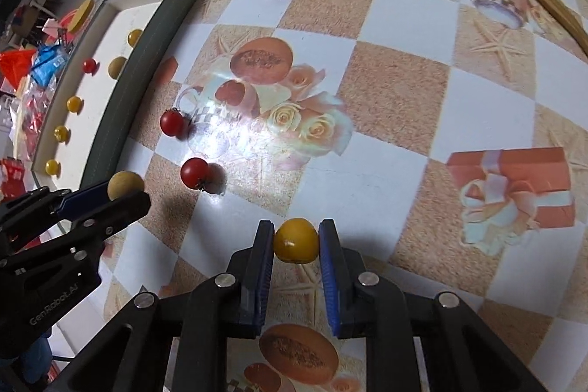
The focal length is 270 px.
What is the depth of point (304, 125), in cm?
16.7
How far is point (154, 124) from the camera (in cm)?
21.6
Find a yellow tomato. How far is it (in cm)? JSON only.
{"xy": [296, 240], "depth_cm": 11.2}
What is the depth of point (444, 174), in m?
0.134
